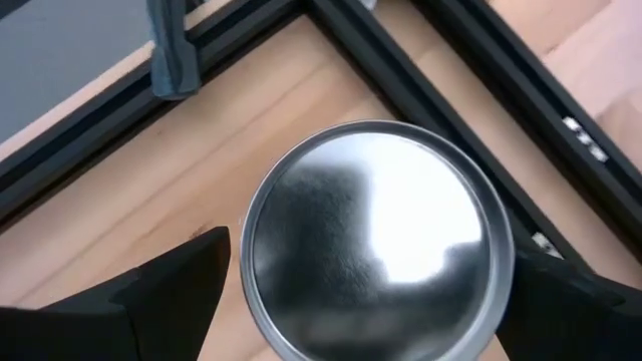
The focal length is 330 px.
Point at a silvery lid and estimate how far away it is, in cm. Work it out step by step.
Location: (376, 236)
Endpoints: (241, 240), (513, 240)
Size in the image = 513 - 241 = 272 px
True size ≈ 7.0 cm
Distance = focal length · true size / size in the image = 330 · 7.0 / 272 = 8.5 cm
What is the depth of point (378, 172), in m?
0.088
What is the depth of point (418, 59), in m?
0.184
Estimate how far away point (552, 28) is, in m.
0.184
